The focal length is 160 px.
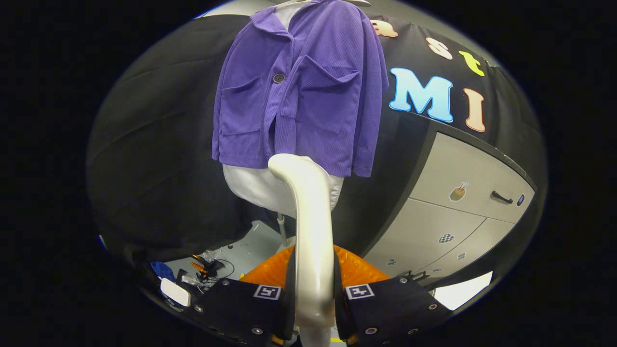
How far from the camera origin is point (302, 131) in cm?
25.2

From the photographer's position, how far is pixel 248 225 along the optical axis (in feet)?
4.050

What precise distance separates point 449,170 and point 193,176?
1.064 meters

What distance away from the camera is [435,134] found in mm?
176

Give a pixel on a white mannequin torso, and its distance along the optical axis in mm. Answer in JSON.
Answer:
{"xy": [256, 186], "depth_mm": 328}

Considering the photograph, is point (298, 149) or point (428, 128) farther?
point (298, 149)

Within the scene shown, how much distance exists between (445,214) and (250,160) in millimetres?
426

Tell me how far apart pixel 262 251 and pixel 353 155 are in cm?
116.8

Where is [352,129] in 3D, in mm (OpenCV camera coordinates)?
(61, -92, 236)

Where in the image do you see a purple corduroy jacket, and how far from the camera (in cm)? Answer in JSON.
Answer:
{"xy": [299, 91], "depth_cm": 21.5}

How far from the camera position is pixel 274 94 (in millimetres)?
212

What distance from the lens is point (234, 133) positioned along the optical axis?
0.953 feet

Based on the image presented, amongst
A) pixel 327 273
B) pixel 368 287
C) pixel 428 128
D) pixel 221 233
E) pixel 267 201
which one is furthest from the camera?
pixel 221 233

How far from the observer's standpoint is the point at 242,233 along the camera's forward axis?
1188mm

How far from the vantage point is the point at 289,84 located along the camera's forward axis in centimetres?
20.0

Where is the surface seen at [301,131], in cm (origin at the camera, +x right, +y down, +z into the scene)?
(-2.0, -9.2, 25.3)

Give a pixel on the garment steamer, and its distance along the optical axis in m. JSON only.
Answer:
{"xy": [311, 226], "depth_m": 0.119}

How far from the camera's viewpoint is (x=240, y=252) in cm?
105.1

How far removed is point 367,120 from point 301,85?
0.417ft

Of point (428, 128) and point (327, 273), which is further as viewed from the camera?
point (428, 128)
